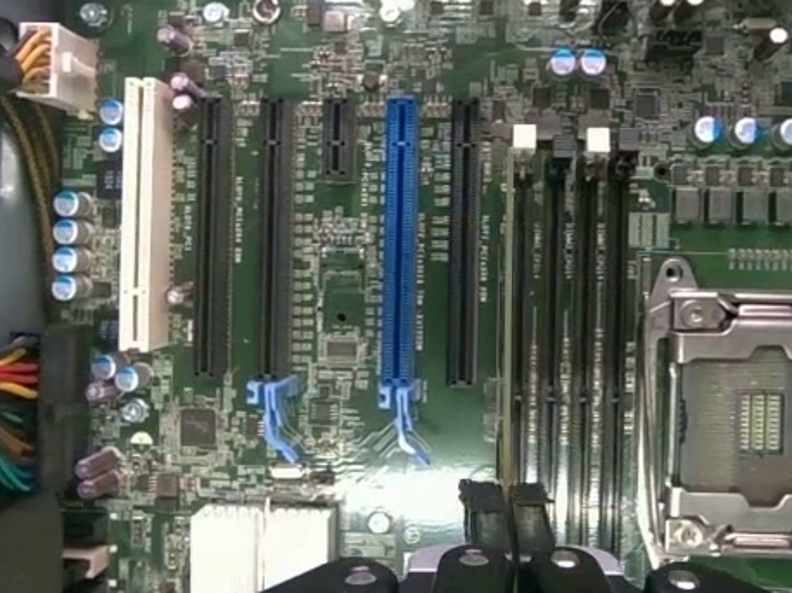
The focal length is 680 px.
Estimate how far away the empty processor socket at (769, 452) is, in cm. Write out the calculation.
Real size: about 8.4 cm
Endpoints: (766, 556), (774, 290)
Apparent size = sqrt((774 - 766)^2 + (556 - 290)^2) = 266 px
Depth = focal length * real size / apparent size = 680 * 8.4 / 266 = 21.5 cm
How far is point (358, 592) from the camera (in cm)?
8.7
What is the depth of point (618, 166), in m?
0.21
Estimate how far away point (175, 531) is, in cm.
22.5
